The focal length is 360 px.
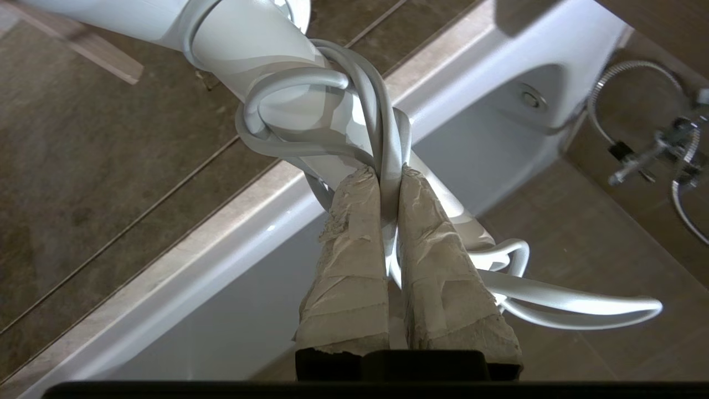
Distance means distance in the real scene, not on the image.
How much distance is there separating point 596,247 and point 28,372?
3.818 ft

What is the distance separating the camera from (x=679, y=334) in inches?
33.94

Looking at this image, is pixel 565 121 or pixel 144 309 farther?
pixel 565 121

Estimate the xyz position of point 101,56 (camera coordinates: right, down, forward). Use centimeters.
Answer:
(-22.8, -12.8, 31.8)

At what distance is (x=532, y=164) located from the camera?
2.996 feet

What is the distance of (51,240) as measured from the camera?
438 mm

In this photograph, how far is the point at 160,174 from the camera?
412mm

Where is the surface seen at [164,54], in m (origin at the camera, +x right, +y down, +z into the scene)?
(-0.251, -0.191, 0.467)

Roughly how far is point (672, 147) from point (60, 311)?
932 mm

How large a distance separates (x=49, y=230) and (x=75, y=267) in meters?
0.075

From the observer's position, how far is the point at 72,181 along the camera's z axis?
456 mm

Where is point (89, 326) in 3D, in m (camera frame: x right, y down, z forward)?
(-0.299, 0.142, 0.397)

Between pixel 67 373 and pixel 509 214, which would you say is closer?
pixel 67 373

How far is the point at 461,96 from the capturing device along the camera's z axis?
40.1cm

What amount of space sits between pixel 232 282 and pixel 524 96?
590mm

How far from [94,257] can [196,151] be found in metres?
0.172

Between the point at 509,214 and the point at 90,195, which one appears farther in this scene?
the point at 509,214

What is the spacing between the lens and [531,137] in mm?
785

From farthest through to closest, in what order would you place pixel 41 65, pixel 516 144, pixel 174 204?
1. pixel 516 144
2. pixel 41 65
3. pixel 174 204

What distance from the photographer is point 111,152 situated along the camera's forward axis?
0.448 meters

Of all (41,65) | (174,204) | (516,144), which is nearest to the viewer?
(174,204)

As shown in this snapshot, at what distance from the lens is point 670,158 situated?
61.9 cm

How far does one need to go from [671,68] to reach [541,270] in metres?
0.574
